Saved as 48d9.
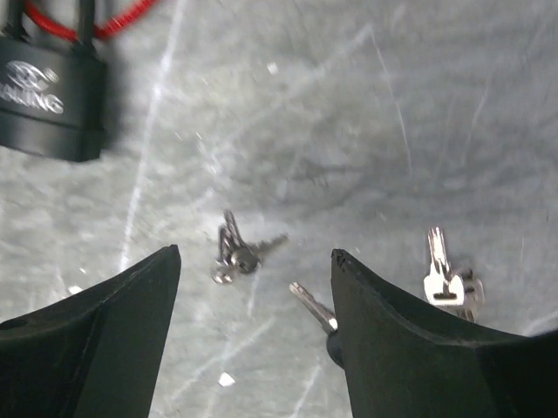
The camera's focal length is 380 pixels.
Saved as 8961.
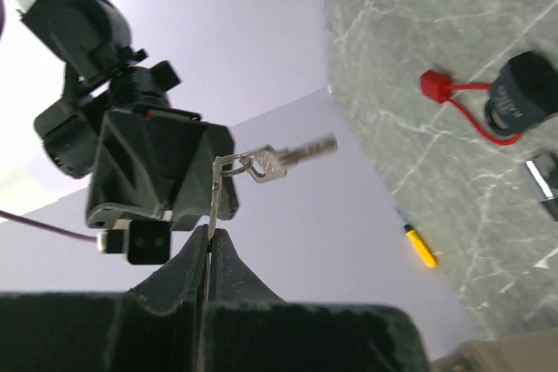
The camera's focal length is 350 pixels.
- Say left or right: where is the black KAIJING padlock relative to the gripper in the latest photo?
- right
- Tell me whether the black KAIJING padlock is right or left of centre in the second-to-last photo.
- left
